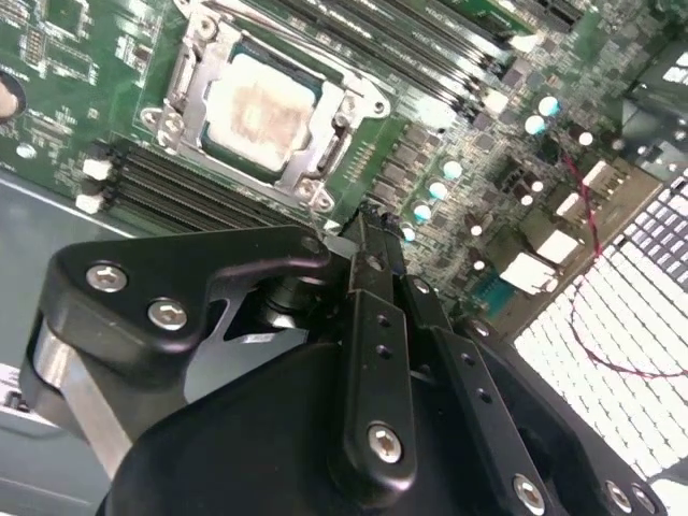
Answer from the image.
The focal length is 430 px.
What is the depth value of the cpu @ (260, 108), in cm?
Depth: 19.1 cm.
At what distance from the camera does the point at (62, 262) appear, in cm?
It's 6.7 cm away.
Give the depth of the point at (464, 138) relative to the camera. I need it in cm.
The camera is 20.4 cm from the point at (464, 138).
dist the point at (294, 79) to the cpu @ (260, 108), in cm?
Estimated: 2.0 cm.
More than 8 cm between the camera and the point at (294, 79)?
Yes
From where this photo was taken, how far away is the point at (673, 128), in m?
Roughly 0.177 m from the viewpoint.
